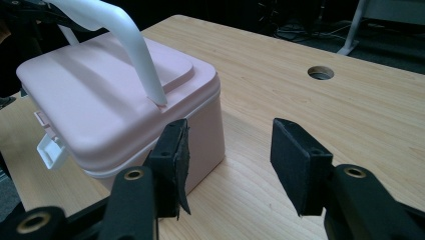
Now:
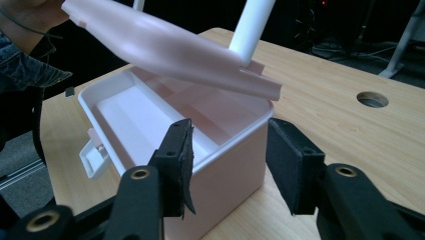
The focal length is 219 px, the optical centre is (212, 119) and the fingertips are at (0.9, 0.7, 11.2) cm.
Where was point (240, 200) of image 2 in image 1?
[204, 175]
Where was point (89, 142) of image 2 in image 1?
[45, 136]
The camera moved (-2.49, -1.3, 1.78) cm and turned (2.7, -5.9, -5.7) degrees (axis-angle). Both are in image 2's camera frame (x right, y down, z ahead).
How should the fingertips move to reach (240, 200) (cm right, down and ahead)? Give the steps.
Same point in image 1: (204, 175)
Lens distortion: small
Without the rotation = (204, 175) rotated by (-2.7, 5.9, 5.7) degrees = (220, 186)
Parallax in x = 220 - 240 = -20 px
Pixels from centre = 220 - 212 = 8 px
Depth = (focal length · move right - pixels from centre · move ahead) / parallax = (219 · (-2.49) - 8 · 1.78) / (-20) = (-545.31 - 14.24) / (-20) = -559.55 / (-20) = 28.0 cm
Right of the camera = (x - centre x) · depth / focal length = (240 - 212) · 28.0 / 219 = 3.6 cm
Down from the camera = (y - centre y) · depth / focal length = (200 - 119) · 28.0 / 219 = 10.4 cm
Offset = (right, down, depth) - fingertips = (3.6, 10.4, 28.0) - (0.9, 0.7, 11.2) = (2.7, 9.7, 16.8) cm
Between the fingers? no
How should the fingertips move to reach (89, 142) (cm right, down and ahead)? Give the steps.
Same point in image 1: (45, 136)
Lens distortion: small
Without the rotation = (45, 136) rotated by (-2.7, 5.9, 5.7) degrees = (76, 130)
Parallax in x = 76 - 89 = -13 px
Pixels from centre = 76 - 212 = -136 px
Depth = (focal length · move right - pixels from centre · move ahead) / parallax = (219 · (-2.49) - (-136) · 1.78) / (-13) = (-545.31 - (-242.08)) / (-13) = -303.23 / (-13) = 23.3 cm
Right of the camera = (x - centre x) · depth / focal length = (89 - 212) · 23.3 / 219 = -13.1 cm
Down from the camera = (y - centre y) · depth / focal length = (142 - 119) · 23.3 / 219 = 2.4 cm
Offset = (right, down, depth) - fingertips = (-13.1, 2.4, 23.3) - (0.9, 0.7, 11.2) = (-14.0, 1.7, 12.1) cm
Between the fingers? no
